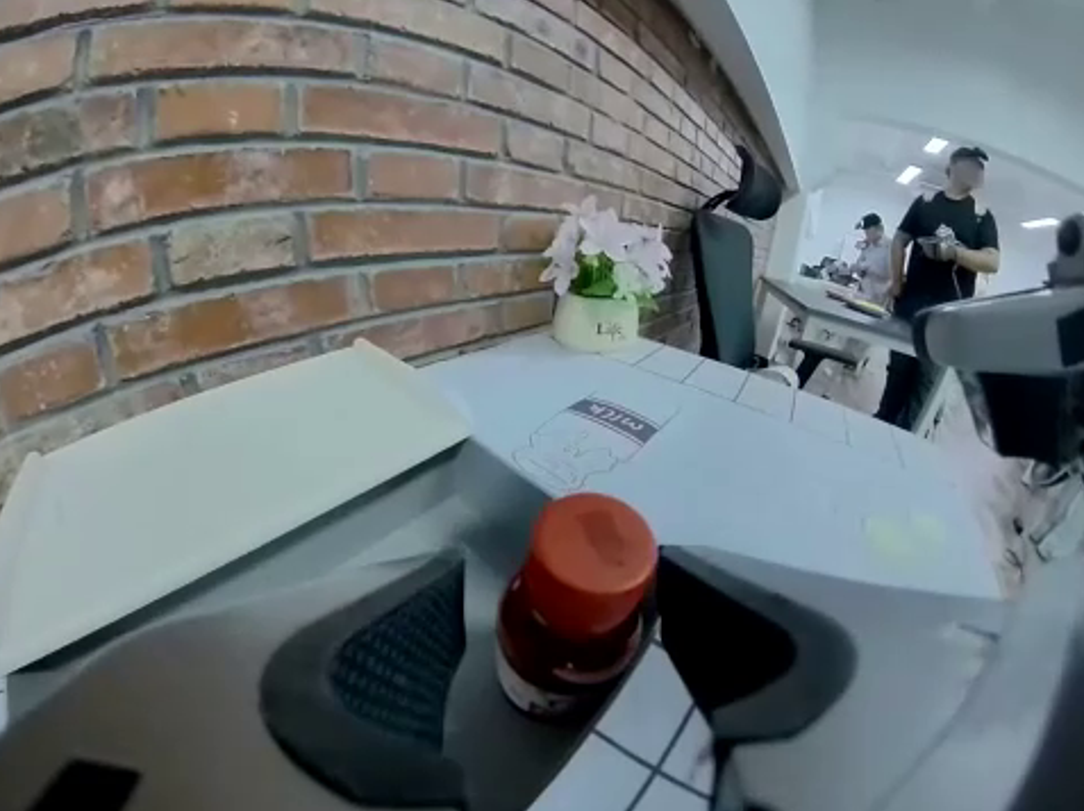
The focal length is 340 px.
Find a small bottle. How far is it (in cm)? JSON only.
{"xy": [569, 621], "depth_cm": 8.1}
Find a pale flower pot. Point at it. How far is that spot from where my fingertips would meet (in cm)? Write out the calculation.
Where the fingertips would meet: at (579, 540), depth ≈ 11.0 cm
Pale flower pot: at (585, 325), depth ≈ 46.4 cm
Ahead = object depth − fingertip depth = 46.4 − 11.0 = 35.4 cm
Right of the fingertips ≈ 3.2 cm
Down from the fingertips ≈ -13.1 cm
Straight-line distance = √(ahead² + right² + down²) = √(35.4² + 3.2² + (-13.1)²) = 37.9 cm
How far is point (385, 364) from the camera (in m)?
0.214
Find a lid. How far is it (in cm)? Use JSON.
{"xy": [594, 555], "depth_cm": 8.3}
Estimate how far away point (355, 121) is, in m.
0.248
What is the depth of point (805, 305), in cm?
118.7
